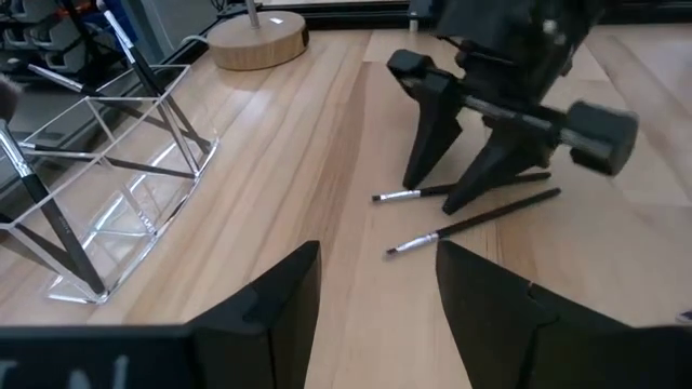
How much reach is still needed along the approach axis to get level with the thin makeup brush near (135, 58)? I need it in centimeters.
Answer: Roughly 21.2 cm.
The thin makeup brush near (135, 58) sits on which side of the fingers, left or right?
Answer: Left.
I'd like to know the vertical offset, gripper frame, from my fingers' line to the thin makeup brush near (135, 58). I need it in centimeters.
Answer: 6.5 cm up.
